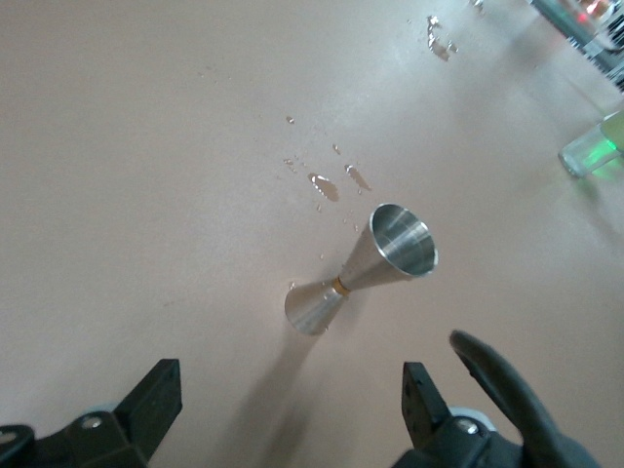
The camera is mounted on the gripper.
<question>Is the steel double-cone jigger seen at x=361, y=268 leftwards compared to the claw?</question>
<answer>No.</answer>
<question>Check the wrist cam and decide if the hand goes up or down to aim at the steel double-cone jigger seen at x=361, y=268.</question>
<answer>up</answer>
<question>How far does the TCP still need to travel forward to reach the level of the steel double-cone jigger seen at x=361, y=268, in centimeters? Number only.</question>
<answer>6.1</answer>
